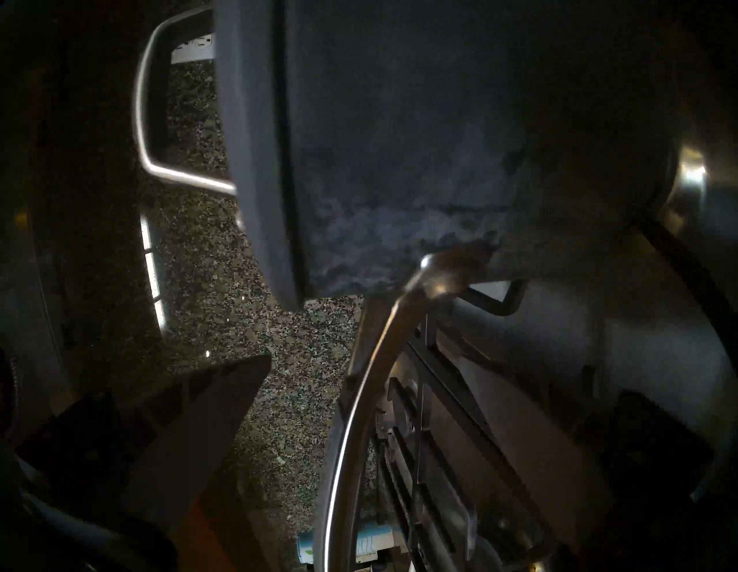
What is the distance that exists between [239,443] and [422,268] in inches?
26.32

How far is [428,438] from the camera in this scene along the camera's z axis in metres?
0.252

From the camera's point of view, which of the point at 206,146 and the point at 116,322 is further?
the point at 116,322

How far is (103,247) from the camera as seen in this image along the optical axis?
0.419 meters

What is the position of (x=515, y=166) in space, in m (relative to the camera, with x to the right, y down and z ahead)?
(0.025, -0.019, 0.043)

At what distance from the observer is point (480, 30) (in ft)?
0.097

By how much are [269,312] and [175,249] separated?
0.638ft

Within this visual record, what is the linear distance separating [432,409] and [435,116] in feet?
0.839

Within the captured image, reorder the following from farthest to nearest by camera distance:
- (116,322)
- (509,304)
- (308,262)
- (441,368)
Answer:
(116,322) > (441,368) > (509,304) > (308,262)

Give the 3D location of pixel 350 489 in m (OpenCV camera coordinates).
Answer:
(-0.005, 0.073, 0.092)

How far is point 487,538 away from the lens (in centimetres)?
16.1

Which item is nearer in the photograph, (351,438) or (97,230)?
(351,438)

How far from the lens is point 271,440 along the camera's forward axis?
1.881ft

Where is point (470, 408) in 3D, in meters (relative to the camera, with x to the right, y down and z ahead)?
(0.068, 0.080, 0.173)

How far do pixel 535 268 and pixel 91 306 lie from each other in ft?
2.159

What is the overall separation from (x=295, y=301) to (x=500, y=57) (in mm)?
58

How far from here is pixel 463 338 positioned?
20.5 cm

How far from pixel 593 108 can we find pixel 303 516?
0.900 m

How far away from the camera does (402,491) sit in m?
0.349

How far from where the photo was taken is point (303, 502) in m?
0.635

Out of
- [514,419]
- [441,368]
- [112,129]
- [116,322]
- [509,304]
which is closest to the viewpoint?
[514,419]

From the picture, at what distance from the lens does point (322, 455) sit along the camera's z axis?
61.0cm

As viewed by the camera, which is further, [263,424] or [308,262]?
[263,424]
